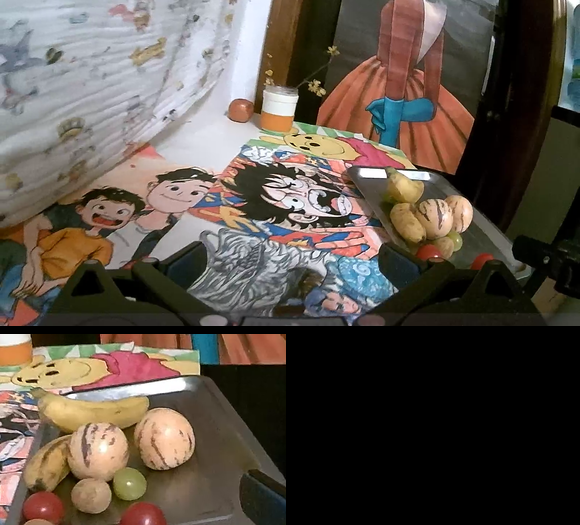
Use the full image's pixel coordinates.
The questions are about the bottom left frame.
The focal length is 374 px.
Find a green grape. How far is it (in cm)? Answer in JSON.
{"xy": [128, 482], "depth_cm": 27.5}
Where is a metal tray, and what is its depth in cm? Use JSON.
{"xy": [214, 417], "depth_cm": 38.3}
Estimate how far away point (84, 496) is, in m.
0.259
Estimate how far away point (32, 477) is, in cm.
26.9
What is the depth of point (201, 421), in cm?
38.3
